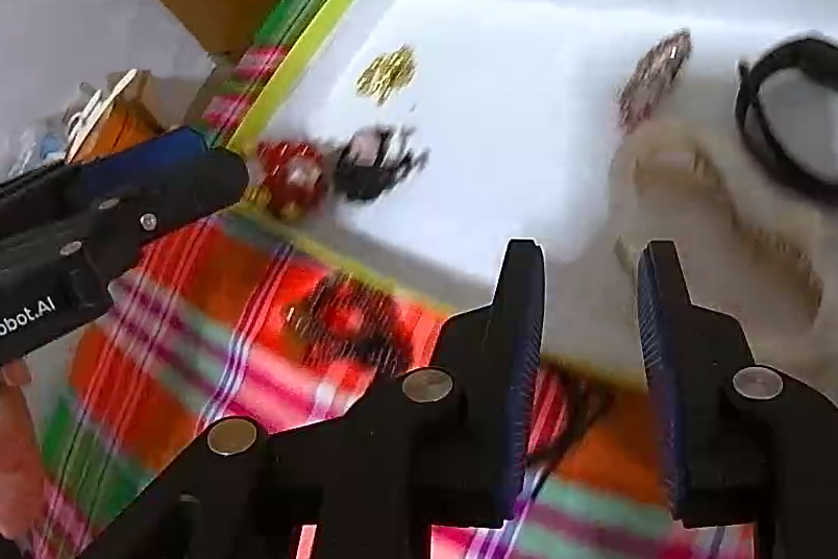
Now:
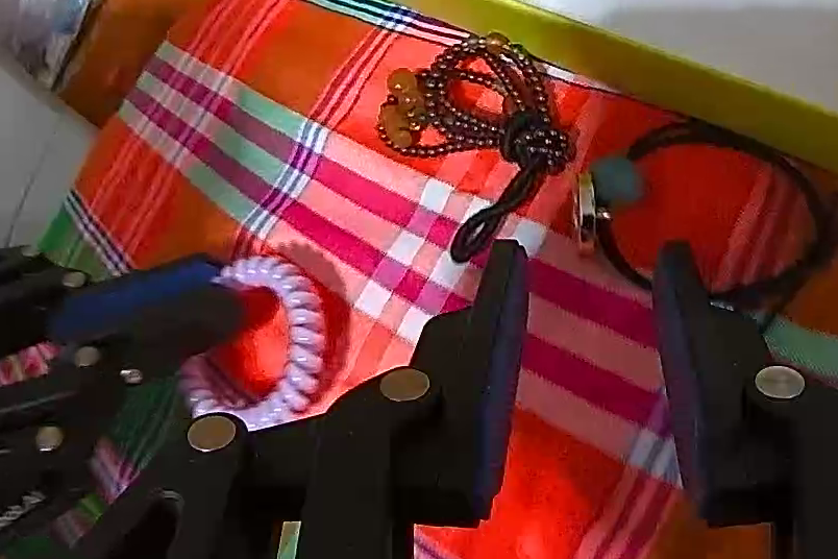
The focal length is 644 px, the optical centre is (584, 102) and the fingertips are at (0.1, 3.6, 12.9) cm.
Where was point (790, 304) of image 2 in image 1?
[558, 465]
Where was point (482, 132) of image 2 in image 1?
[348, 349]
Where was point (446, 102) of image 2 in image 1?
[324, 324]
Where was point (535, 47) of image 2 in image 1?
[378, 282]
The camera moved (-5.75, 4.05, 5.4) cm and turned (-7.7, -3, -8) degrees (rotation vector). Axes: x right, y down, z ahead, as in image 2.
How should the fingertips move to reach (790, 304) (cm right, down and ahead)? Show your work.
Match in image 1: (558, 465)
Lens distortion: too large to triangulate
Estimated depth ≈ 13.3 cm
Right of the camera ≈ 4.6 cm
Down from the camera ≈ 4.5 cm
Offset = (right, down, depth) − fingertips = (4.6, 4.5, 13.3) − (0.1, 3.6, 12.9) = (4.5, 0.9, 0.4) cm
If I closed now, would that point be between the fingertips? maybe
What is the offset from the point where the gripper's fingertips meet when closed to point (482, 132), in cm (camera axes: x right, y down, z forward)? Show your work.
Match in image 1: (348, 349)
Lens distortion: too large to triangulate
Estimated depth ≈ 17.3 cm
Right of the camera = (x − centre x) × depth ÷ focal length = (482 − 584) × 17.3 ÷ 644 = -2.7 cm
Down from the camera = (y − centre y) × depth ÷ focal length = (132 − 102) × 17.3 ÷ 644 = 0.8 cm
Offset = (right, down, depth) − fingertips = (-2.7, 0.8, 17.3) − (0.1, 3.6, 12.9) = (-2.8, -2.8, 4.4) cm
If I closed now, would that point be between the fingertips? no
